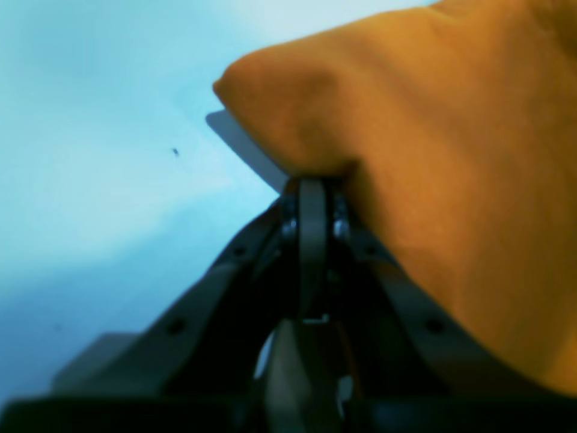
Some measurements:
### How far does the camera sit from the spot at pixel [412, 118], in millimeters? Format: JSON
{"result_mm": 119}

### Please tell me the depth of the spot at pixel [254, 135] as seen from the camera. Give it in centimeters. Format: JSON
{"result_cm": 11.2}

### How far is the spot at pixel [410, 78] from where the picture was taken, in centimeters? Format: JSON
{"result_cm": 12.1}

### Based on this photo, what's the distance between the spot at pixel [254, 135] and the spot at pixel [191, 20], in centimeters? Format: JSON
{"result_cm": 5.1}

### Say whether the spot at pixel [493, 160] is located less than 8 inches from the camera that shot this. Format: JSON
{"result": true}

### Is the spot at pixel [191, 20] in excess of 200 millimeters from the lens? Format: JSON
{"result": false}

